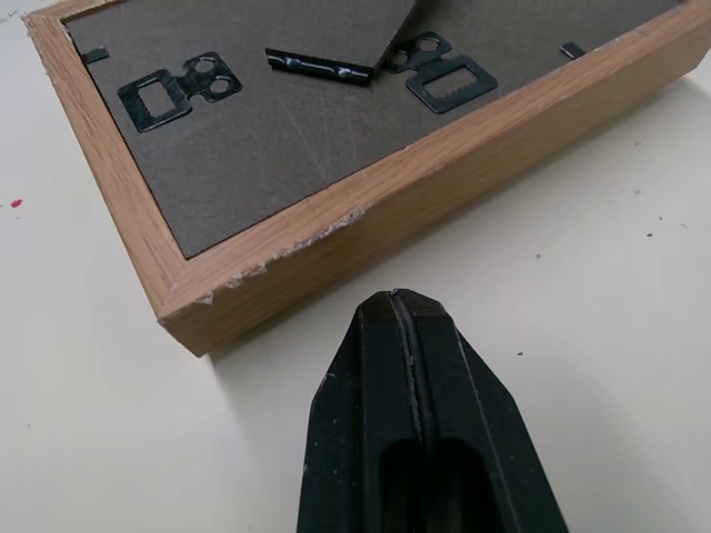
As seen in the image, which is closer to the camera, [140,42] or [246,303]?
[246,303]

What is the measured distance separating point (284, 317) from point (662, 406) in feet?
0.294

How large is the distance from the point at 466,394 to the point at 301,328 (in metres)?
0.055

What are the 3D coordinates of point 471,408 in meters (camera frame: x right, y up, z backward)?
(0.017, -0.020, -0.062)

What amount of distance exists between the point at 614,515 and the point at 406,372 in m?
0.059

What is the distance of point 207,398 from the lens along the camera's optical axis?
10.3 centimetres

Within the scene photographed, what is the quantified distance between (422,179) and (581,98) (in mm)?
52

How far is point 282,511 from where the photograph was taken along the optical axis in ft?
0.296

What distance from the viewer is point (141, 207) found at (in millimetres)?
98

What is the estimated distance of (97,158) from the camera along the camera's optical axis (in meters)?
0.107

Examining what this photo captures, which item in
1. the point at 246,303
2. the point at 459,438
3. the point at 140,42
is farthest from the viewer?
the point at 140,42

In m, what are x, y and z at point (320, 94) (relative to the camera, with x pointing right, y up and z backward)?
(-0.008, 0.045, -0.115)

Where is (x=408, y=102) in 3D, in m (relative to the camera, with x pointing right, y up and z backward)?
(0.015, 0.042, -0.112)

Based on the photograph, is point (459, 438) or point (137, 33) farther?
point (137, 33)

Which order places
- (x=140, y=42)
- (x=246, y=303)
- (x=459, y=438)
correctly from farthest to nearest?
(x=140, y=42), (x=246, y=303), (x=459, y=438)

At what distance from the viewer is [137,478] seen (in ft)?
0.309

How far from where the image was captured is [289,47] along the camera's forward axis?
0.123 metres

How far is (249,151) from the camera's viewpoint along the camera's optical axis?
0.349 feet

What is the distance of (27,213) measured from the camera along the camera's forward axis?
0.132 metres

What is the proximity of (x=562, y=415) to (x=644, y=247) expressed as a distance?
2.13 inches

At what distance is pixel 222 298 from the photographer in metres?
0.089

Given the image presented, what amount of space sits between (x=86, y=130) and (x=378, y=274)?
0.085 m

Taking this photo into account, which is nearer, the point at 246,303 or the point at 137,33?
the point at 246,303
